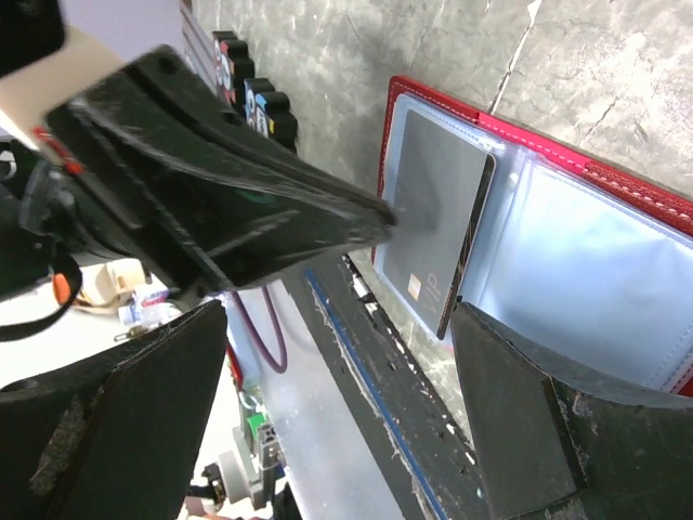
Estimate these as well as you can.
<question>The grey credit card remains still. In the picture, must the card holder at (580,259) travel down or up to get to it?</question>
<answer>up</answer>
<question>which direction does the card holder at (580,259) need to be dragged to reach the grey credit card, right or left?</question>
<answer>left</answer>
